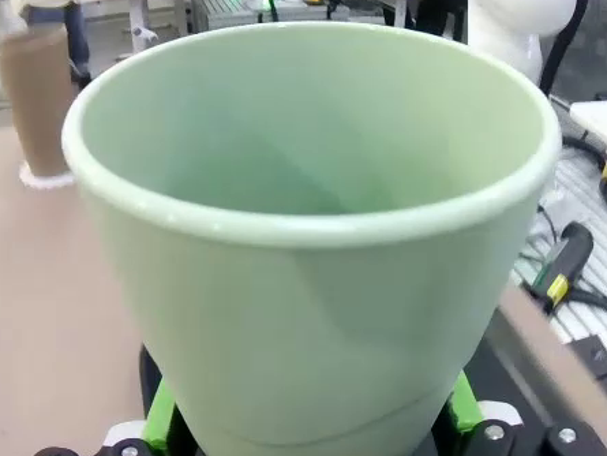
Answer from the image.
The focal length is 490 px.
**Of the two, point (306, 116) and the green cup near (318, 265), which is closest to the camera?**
green cup near (318, 265)

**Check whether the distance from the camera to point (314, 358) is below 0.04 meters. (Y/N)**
N

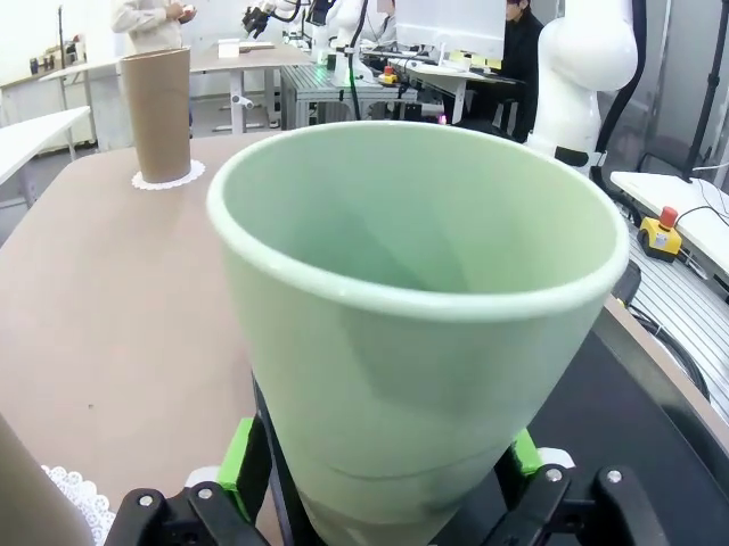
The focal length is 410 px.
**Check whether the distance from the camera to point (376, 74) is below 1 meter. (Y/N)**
N

